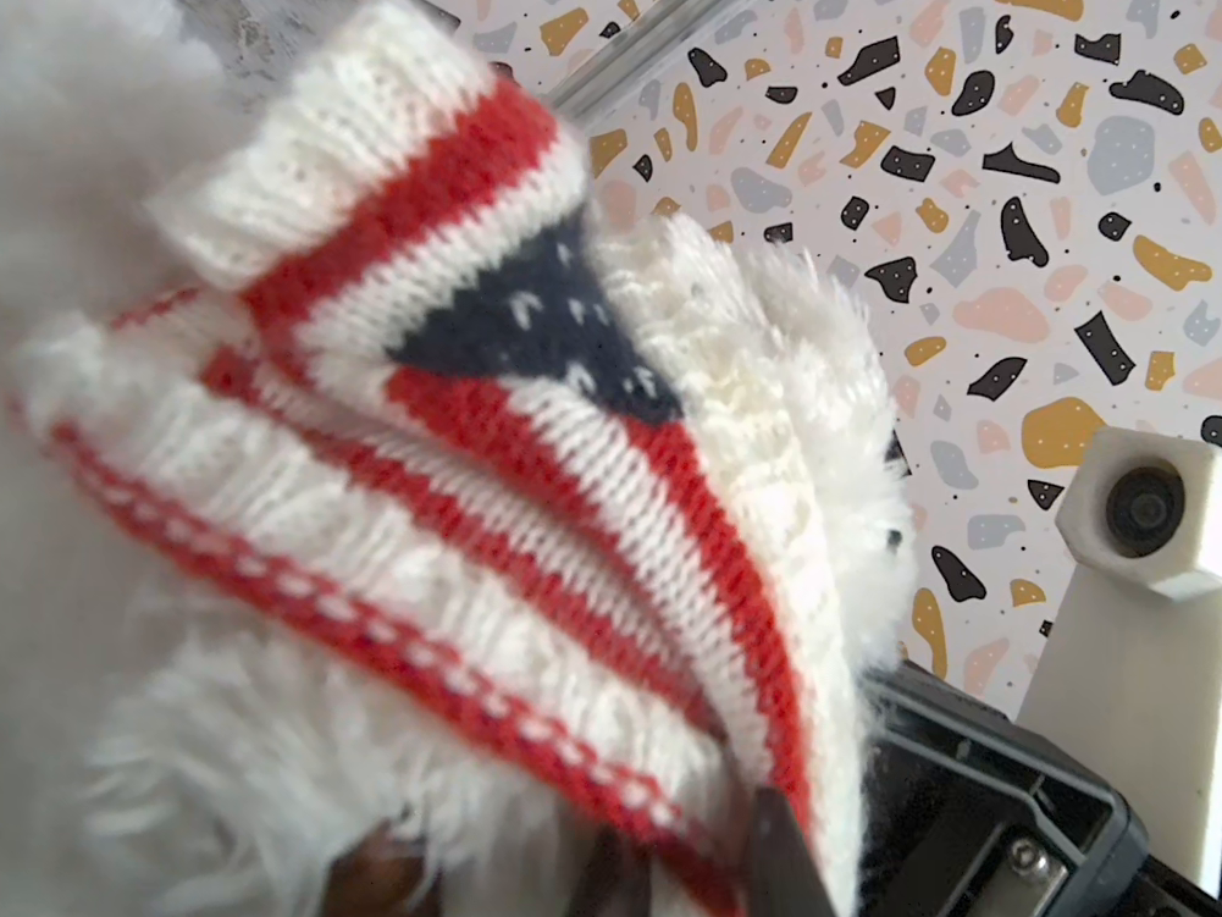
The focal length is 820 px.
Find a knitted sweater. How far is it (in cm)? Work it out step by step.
Location: (447, 430)
Endpoints: (164, 193), (855, 702)
Apparent size = sqrt((855 - 164)^2 + (702 - 193)^2) = 858 px
Actual size ≈ 9.1 cm
Depth = focal length * actual size / apparent size = 820 * 9.1 / 858 = 8.7 cm
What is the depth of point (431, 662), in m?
0.075
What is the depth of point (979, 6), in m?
0.715
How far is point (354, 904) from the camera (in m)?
0.074
